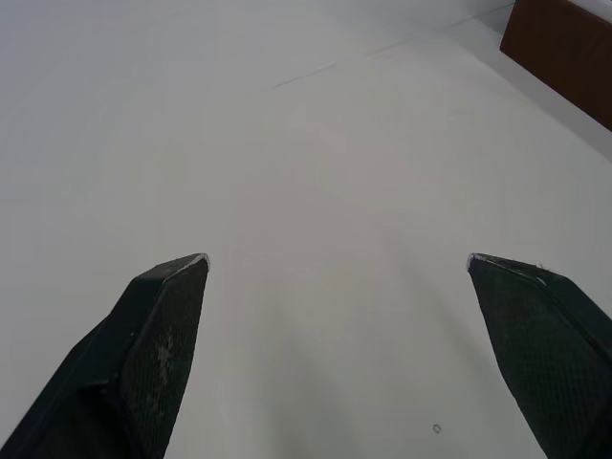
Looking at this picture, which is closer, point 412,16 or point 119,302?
point 119,302

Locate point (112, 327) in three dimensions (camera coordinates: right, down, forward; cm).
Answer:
(-3.2, 1.7, 6.2)

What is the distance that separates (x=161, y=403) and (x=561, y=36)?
11.96 inches

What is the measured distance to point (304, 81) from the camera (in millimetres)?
298

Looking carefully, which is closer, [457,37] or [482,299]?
[482,299]

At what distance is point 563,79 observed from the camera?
9.95 inches

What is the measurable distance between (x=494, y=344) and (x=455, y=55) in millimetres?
278

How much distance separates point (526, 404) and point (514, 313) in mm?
19

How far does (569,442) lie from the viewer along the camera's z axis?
65 millimetres

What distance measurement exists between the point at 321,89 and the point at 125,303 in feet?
0.84

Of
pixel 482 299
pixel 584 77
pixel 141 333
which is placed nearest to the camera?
pixel 141 333

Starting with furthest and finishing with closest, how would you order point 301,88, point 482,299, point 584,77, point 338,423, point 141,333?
point 301,88 → point 584,77 → point 338,423 → point 482,299 → point 141,333

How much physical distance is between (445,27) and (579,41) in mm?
118

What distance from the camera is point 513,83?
0.892 ft

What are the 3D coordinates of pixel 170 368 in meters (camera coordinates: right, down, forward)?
(-0.026, 0.027, 0.072)

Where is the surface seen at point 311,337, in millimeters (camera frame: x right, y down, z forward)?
(2, 48, 165)

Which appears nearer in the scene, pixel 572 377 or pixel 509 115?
pixel 572 377

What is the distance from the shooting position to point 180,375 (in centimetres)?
7.8

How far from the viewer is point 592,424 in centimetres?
6.1

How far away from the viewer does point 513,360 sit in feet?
0.26

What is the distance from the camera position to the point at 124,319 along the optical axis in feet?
0.21

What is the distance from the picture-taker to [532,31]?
26.1cm
